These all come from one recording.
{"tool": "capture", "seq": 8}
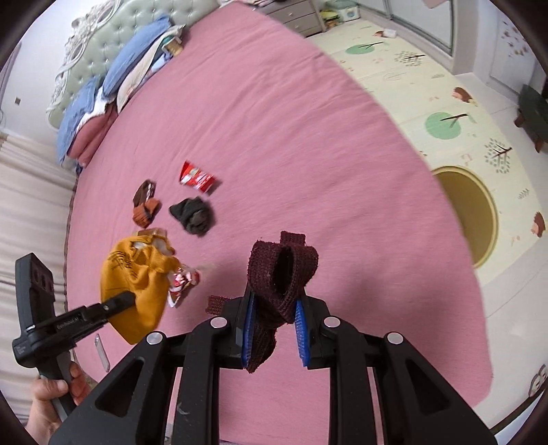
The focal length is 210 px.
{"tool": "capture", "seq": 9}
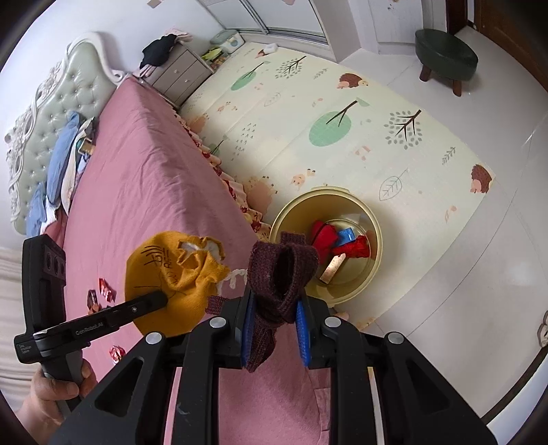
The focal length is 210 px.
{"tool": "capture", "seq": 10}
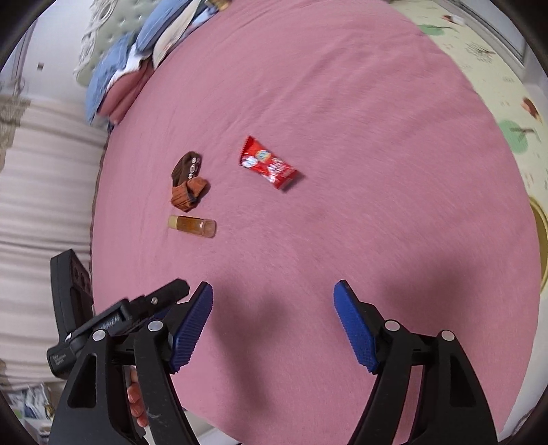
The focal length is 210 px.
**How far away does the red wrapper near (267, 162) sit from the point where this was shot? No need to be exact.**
27cm

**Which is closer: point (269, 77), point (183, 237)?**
point (269, 77)

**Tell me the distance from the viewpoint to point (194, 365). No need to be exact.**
36cm

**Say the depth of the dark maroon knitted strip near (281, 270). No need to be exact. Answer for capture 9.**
11cm

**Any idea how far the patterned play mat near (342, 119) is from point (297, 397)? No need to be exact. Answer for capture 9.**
95cm

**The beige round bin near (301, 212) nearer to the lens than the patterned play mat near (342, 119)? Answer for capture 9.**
yes

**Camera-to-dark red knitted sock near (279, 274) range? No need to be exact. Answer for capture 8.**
10cm

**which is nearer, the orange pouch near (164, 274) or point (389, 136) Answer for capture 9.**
the orange pouch near (164, 274)

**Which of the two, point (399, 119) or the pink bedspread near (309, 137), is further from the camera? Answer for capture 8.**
point (399, 119)

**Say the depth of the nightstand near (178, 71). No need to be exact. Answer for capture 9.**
112cm

